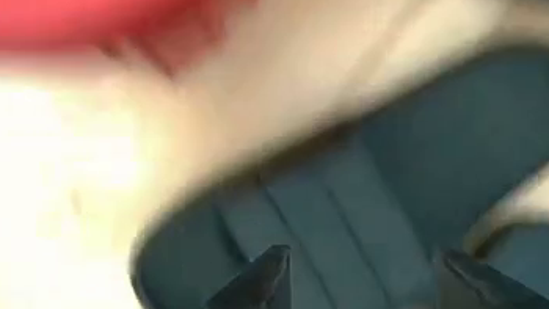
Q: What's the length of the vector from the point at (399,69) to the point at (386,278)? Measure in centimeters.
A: roughly 13.1 cm
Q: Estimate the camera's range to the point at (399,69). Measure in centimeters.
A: roughly 30.2 cm
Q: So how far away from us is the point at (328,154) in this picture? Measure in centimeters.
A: roughly 24.5 cm
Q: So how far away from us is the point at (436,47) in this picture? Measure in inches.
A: roughly 11.9 in
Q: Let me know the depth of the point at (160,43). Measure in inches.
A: roughly 11.5 in
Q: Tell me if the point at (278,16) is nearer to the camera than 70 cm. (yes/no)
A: yes
